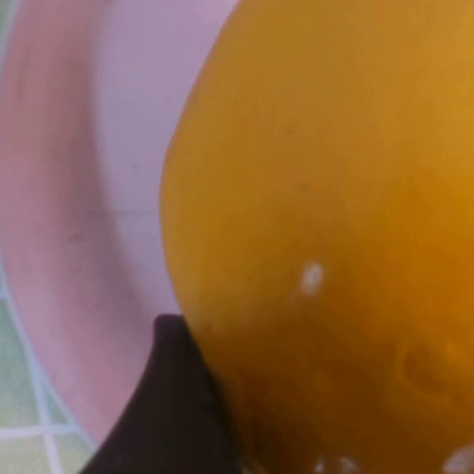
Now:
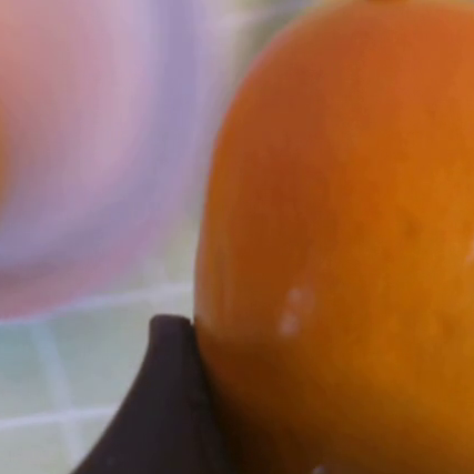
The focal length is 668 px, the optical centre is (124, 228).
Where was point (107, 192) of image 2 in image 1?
out of view
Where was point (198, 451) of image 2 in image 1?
on the gripper
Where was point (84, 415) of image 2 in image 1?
out of view
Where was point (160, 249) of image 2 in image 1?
out of view
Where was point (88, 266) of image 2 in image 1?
out of view
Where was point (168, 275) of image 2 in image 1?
out of view
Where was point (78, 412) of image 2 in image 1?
out of view
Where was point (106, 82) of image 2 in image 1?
out of view
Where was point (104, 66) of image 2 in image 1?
out of view
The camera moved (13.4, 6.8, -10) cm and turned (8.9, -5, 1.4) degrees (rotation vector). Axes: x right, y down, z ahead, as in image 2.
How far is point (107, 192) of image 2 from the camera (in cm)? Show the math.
Match in image 1: out of view, so can't triangulate
Estimated depth ≈ 23.5 cm
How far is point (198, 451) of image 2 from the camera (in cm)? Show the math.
Match in image 1: it moves with the camera, so can't triangulate
Estimated depth ≈ 7.3 cm
